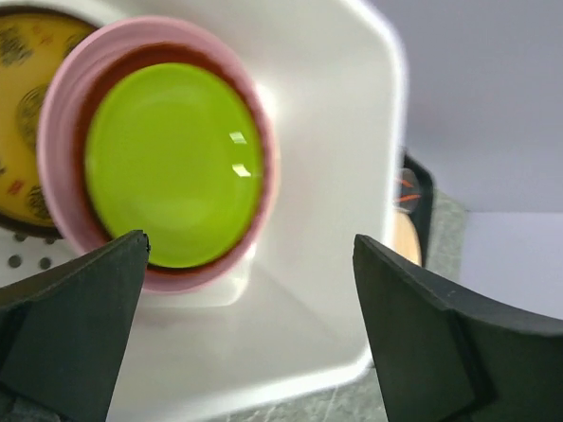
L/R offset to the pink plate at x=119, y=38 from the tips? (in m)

left: 0.090 m

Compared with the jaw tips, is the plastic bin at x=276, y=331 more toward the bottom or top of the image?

bottom

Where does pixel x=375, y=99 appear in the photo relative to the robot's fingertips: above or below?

above

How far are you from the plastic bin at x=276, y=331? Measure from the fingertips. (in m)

0.182 m

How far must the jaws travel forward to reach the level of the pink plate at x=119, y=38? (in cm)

14.9 cm

